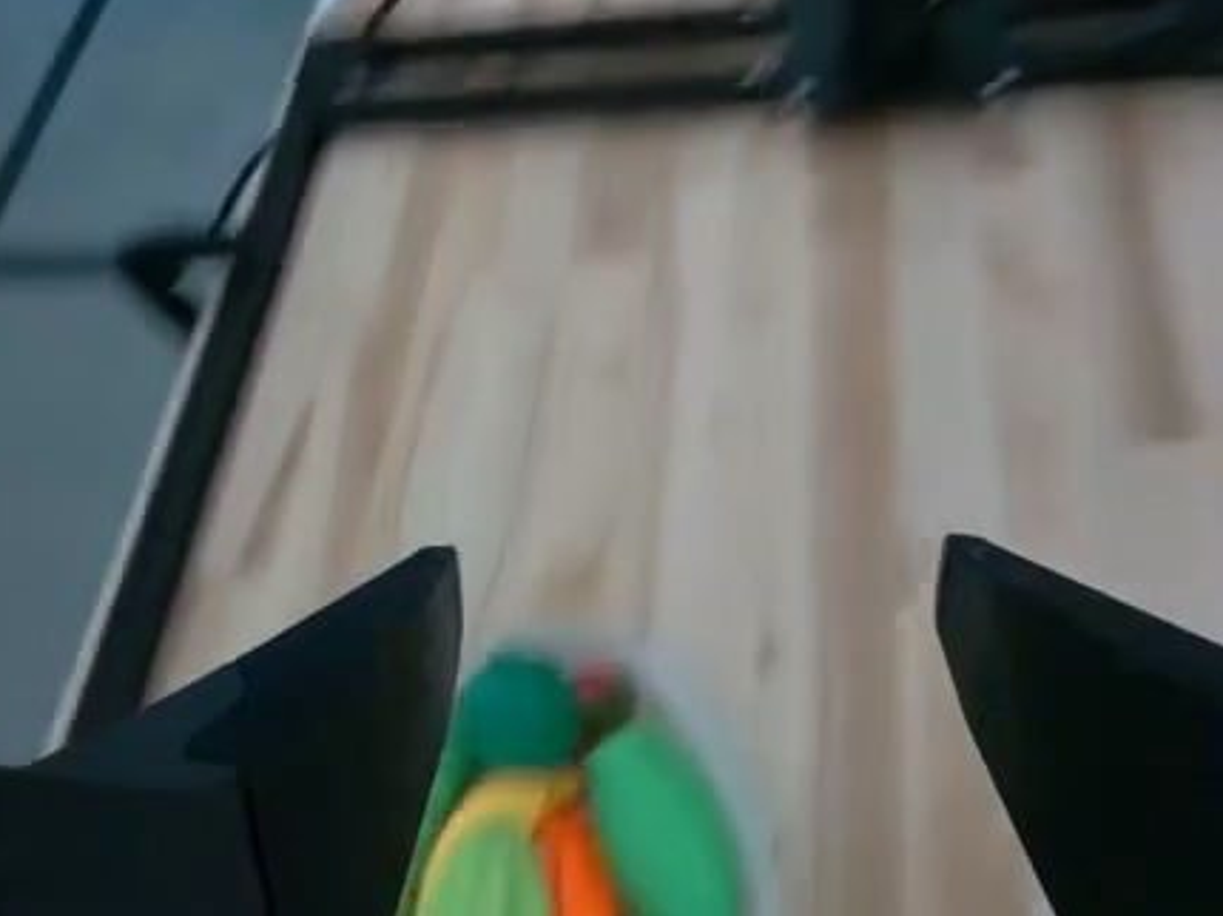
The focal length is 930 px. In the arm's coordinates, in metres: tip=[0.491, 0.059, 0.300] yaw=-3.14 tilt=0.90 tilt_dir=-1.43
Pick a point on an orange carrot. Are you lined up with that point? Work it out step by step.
Orange carrot: at (573, 857)
Where the gripper would land if it went straight down: (775, 853)
Error right in the image ≈ -0.075 m
Error up in the image ≈ -0.003 m
Image right, in the arm's axes = (cos(yaw), sin(yaw)) = (cos(-3.14), sin(-3.14)) = (-1.000, -0.002)
Image up, in the arm's axes = (-sin(yaw), cos(yaw)) = (0.002, -1.000)
Move = error right × image right + error up × image up = -0.075 × (-1.000, -0.002) + (-0.003) × (0.002, -1.000) = (0.075, 0.003) m
New position = tip + move = (0.491, 0.059) + (0.075, 0.003) = (0.566, 0.062) m
Distance to move = √(0.075² + 0.003²) = 0.075 m
Lined up (within 0.02 m)? 0.075 ≥ 0.02, so no
